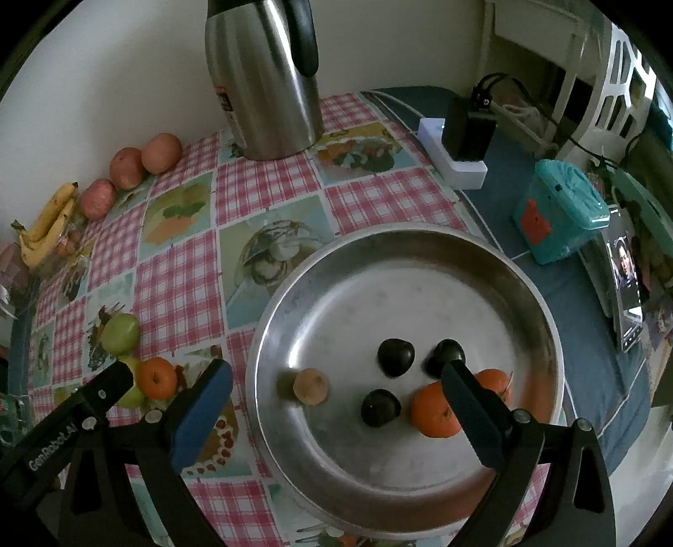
(1) What is the depth value of the point at (x=222, y=315) in cm? Tell me briefly.
Solution: Roughly 21.6 cm from the viewpoint.
(2) Estimate, in the real 3D scene, the distance from the point at (x=222, y=315) to the point at (x=328, y=141). Use cm. Tell me briefly.
Solution: About 25.8 cm.
(3) From where the camera sits, does the point at (x=226, y=370) lie nearer than the point at (x=266, y=471)? Return a boolean.
Solution: True
(4) ok so the point at (x=488, y=200) and the point at (x=412, y=367), which one is further away from the camera in this shot
Tell me briefly.
Solution: Probably the point at (x=488, y=200).
(5) Which is nearest the camera out of the point at (x=328, y=141) and the point at (x=526, y=245)? Tell me briefly.
Solution: The point at (x=526, y=245) is in front.
(6) Give me the direct distance from the point at (x=488, y=200) to the point at (x=526, y=245). Use cm. Tell me briefly.
Solution: I get 6.8 cm.
